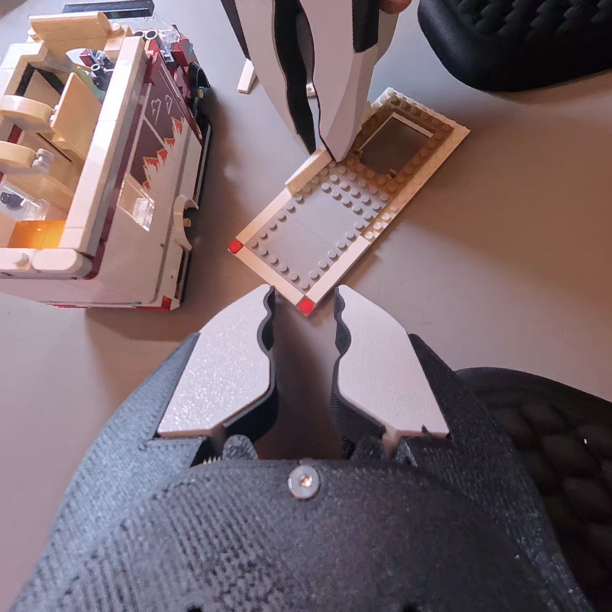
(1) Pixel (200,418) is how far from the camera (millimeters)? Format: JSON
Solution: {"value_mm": 65}
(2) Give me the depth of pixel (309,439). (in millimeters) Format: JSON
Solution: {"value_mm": 129}
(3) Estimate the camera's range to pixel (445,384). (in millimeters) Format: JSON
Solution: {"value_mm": 75}
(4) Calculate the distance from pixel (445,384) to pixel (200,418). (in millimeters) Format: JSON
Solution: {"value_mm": 68}
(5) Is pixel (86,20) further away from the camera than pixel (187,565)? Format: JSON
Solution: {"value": true}
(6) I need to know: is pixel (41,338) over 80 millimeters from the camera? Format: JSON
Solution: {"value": true}
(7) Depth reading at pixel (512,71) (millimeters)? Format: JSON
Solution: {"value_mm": 167}
